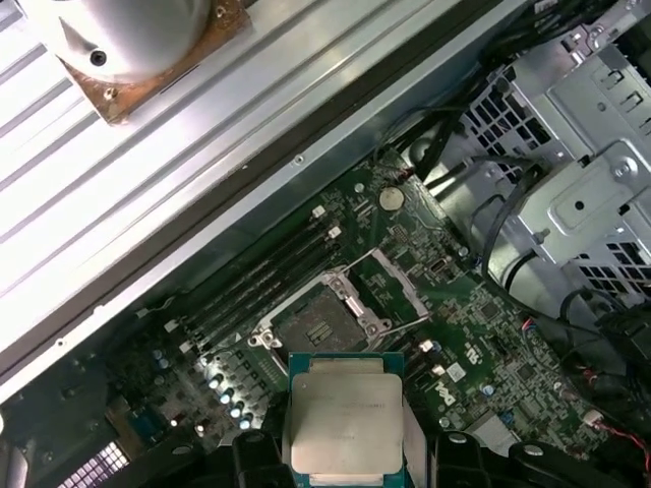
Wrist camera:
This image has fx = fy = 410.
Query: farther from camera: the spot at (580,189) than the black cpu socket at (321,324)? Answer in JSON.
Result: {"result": false}
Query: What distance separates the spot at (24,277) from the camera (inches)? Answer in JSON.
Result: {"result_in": 14.0}
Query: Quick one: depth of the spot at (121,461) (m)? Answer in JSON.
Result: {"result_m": 0.293}
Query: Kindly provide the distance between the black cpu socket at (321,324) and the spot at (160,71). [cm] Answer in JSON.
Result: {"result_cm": 25.7}
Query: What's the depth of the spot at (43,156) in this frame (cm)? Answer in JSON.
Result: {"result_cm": 35.9}
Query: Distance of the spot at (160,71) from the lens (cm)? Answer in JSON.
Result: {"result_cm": 34.6}
